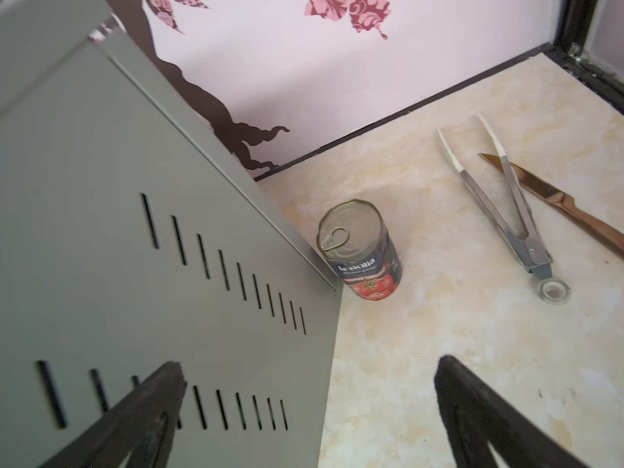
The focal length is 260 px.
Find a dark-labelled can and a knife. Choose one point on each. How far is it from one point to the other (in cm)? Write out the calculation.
Dark-labelled can: pixel (366, 259), depth ≈ 25.8 cm
Knife: pixel (601, 234), depth ≈ 26.0 cm
Difference across the image ≈ 23.5 cm
Depth difference = 26.0 - 25.8 = 0.2 cm
Total distance = √(difference across the image² + depth difference²) = √(23.5² + 0.2²) = 23.5 cm
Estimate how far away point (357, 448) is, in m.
0.27
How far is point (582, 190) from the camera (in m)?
0.29
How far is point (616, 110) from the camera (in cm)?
31.9
